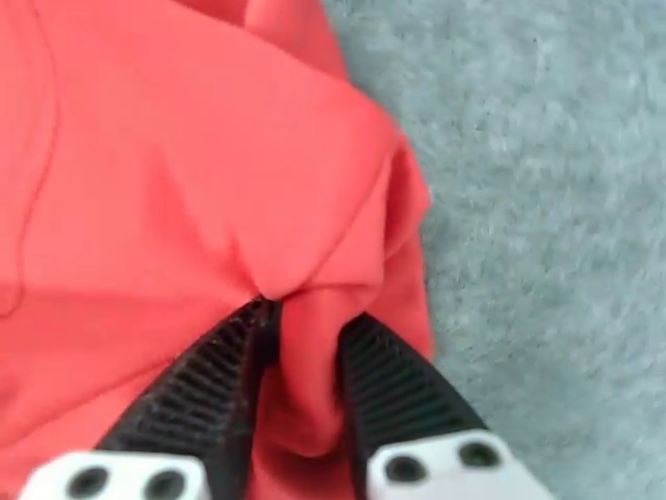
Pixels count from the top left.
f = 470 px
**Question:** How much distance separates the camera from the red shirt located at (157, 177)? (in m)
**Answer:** About 0.133 m.

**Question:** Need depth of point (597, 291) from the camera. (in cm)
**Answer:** Roughly 15.4 cm.

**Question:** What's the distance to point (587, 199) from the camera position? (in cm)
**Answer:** Looks like 14.7 cm.

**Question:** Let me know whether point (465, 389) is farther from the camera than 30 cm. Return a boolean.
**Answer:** false

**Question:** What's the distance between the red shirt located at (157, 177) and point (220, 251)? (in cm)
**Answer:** Around 2.7 cm.

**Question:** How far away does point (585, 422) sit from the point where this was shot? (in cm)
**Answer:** 16.6 cm or so.

